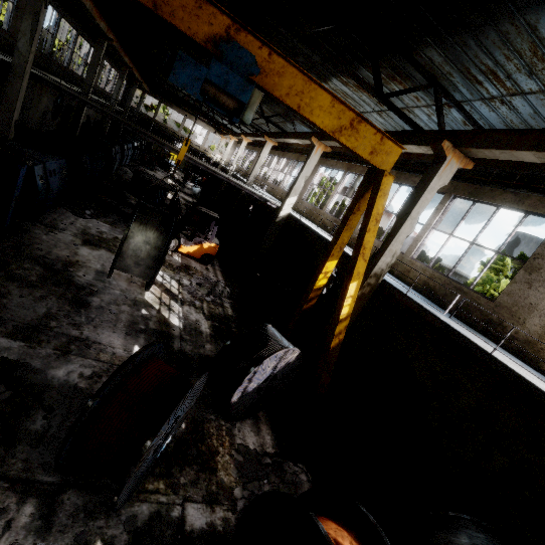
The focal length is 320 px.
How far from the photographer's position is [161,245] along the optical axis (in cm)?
673

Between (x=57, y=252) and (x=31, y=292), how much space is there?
2617 mm

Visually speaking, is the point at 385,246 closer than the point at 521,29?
No

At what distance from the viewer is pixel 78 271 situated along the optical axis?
932 cm

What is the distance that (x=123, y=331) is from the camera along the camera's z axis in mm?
7867

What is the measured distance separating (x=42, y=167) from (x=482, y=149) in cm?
1308

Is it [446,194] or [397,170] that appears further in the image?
[397,170]

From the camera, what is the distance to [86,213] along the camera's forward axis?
13.8 m

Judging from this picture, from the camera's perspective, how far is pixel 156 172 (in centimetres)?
3642

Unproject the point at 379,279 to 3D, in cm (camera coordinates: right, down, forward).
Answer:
(311, 22, 949)

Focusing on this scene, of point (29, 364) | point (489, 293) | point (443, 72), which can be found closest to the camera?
point (29, 364)

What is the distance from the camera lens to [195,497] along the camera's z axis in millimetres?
4966

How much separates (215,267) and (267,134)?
1480 centimetres

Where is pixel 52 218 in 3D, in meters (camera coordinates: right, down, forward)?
(-8.10, -1.95, 11.72)

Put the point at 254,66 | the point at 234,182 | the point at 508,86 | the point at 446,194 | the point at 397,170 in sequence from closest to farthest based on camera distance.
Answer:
the point at 254,66 → the point at 508,86 → the point at 446,194 → the point at 397,170 → the point at 234,182

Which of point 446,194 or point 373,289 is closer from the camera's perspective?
point 373,289

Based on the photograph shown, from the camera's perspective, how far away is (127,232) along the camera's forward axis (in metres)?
6.23

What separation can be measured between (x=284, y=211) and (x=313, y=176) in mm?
7098

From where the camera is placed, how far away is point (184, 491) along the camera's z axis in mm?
4966

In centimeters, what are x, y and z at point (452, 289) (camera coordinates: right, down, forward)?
(573, 56, 1042)

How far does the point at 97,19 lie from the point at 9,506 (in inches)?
891

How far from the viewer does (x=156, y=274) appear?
21.8ft

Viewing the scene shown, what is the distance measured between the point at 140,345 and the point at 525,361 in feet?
31.0
